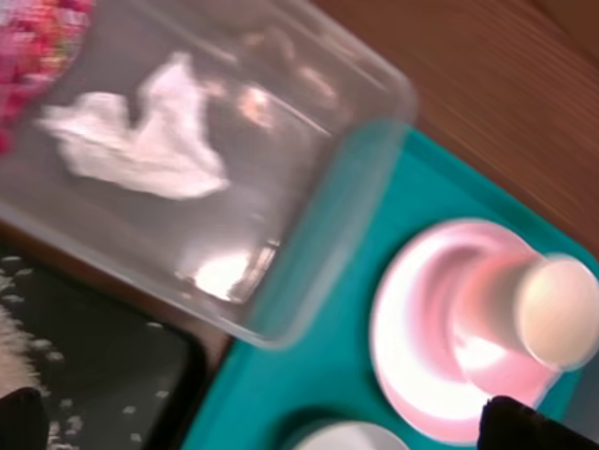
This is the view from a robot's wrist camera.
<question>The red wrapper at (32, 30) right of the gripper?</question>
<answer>No.</answer>
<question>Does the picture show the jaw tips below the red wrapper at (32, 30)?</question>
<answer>Yes.</answer>
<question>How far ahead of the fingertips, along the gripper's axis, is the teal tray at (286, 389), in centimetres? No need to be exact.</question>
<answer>20</answer>
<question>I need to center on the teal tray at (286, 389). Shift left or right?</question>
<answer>right</answer>
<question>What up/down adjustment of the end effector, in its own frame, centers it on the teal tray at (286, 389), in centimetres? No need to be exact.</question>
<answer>down 18</answer>
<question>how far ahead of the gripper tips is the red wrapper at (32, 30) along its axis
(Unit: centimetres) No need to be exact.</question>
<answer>25</answer>
